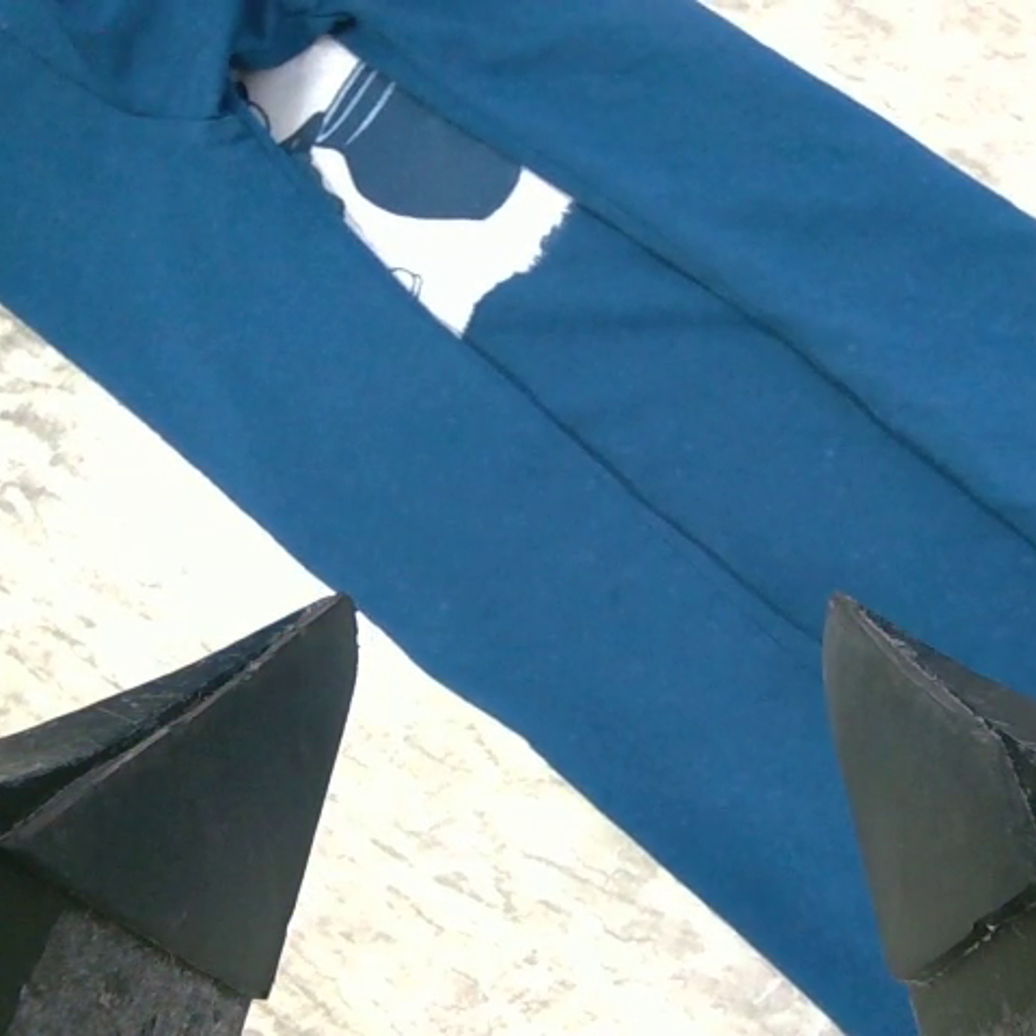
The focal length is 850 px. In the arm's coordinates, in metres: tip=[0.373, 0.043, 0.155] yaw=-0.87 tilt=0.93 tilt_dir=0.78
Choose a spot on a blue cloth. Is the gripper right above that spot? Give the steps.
Blue cloth: at (797, 372)
Going straight down, the gripper lands at: (648, 587)
Error right in the picture ≈ 0.049 m
Error up in the picture ≈ 0.072 m
Picture right, in the arm's axes = (cos(yaw), sin(yaw)) = (cos(-0.87), sin(-0.87)) = (0.645, -0.764)
Picture up, in the arm's axes = (-sin(yaw), cos(yaw)) = (0.764, 0.645)
Move = error right × picture right + error up × picture up = 0.049 × (0.645, -0.764) + 0.072 × (0.764, 0.645) = (0.087, 0.009) m
Target = tip + move = (0.373, 0.043) + (0.087, 0.009) = (0.460, 0.052) m
Distance to move = √(0.087² + 0.009²) = 0.087 m
Lined up (within 0.02 m)? 0.087 ≥ 0.02, so no
